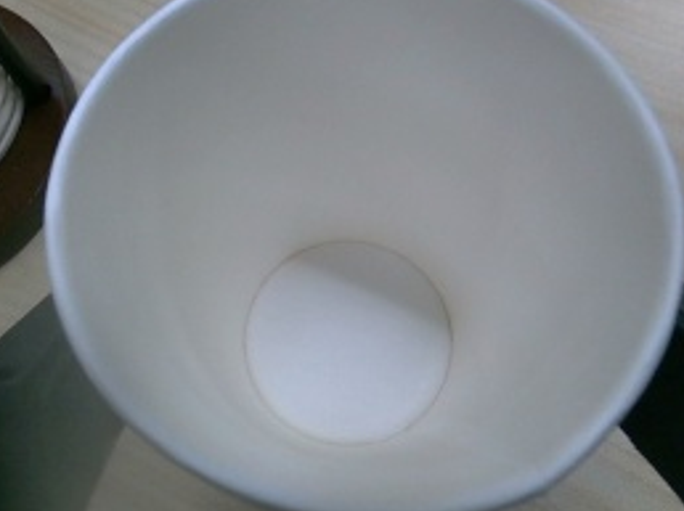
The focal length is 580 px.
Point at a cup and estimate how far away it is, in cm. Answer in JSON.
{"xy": [364, 205], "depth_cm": 13.9}
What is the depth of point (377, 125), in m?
0.117
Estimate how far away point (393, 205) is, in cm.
12.8
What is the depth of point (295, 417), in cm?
13.6
